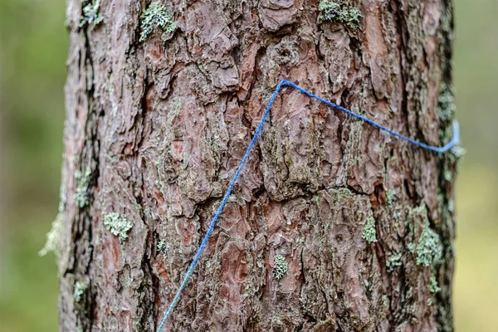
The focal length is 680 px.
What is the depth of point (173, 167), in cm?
43.3
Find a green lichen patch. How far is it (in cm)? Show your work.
Location: (56, 229)
Edge pixels: (46, 254), (65, 187)
Size in the image = √((65 - 46)² + (254 - 187)²) = 70 px
Real size ≈ 5.4 cm
Distance from the camera = focal length · real size / size in the image = 680 · 5.4 / 70 = 52.5 cm
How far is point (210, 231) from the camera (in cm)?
42.9
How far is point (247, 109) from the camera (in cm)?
42.9
